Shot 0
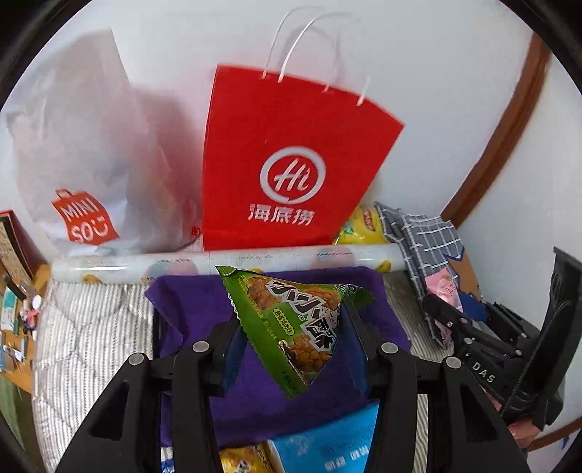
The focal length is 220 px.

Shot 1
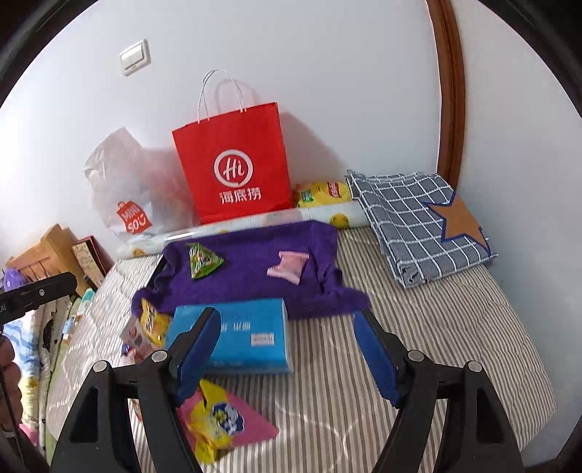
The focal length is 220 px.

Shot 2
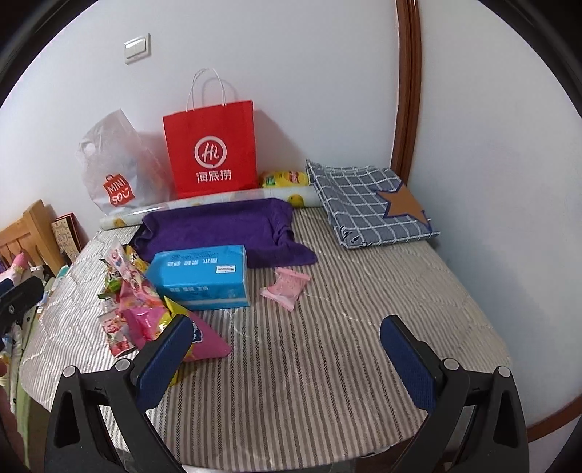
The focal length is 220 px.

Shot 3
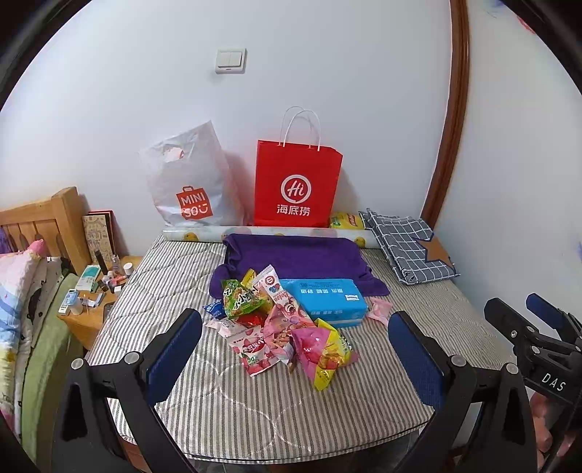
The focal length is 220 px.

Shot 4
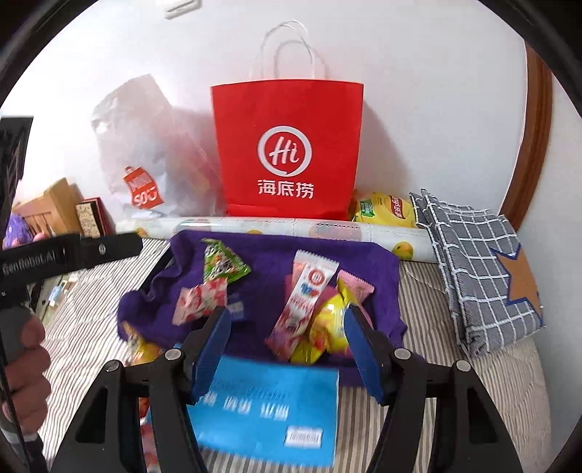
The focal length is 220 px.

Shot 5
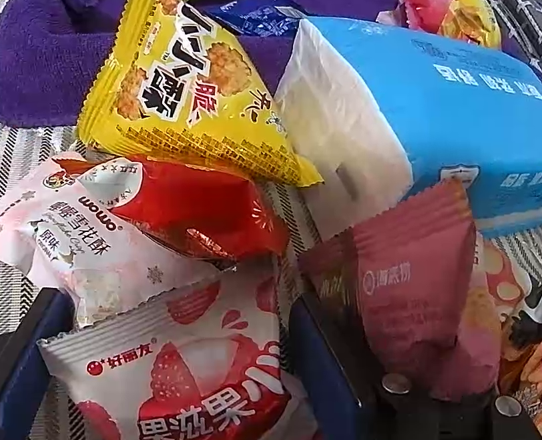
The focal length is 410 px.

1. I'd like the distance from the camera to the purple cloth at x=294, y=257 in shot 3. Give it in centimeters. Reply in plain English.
Depth: 58.0 centimeters.
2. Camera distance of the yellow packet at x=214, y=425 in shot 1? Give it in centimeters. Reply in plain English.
About 15.4 centimeters.
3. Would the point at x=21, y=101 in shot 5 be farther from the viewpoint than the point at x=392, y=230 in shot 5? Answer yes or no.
yes
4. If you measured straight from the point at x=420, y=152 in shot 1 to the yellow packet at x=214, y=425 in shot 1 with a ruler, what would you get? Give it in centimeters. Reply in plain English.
72.3 centimeters or so.
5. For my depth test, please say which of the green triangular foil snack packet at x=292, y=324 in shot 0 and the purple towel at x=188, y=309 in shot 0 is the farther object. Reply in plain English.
The purple towel.
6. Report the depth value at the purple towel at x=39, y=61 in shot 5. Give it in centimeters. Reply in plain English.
That's 13.4 centimeters.
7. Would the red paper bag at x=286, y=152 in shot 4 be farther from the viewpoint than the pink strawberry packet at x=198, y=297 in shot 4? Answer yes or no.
yes
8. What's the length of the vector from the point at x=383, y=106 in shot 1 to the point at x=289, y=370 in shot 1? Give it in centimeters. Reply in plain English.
About 59.4 centimeters apart.
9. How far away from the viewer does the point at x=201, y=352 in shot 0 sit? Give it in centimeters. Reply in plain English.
The point at x=201, y=352 in shot 0 sits about 6.9 centimeters away.
